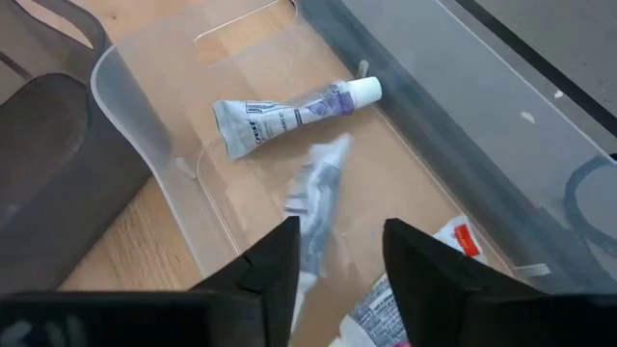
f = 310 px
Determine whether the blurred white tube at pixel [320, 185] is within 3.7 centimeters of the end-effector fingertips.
No.

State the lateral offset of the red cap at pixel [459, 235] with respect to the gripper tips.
Right: 6.3 centimeters.

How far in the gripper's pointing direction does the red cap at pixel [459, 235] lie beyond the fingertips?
3.7 centimeters.

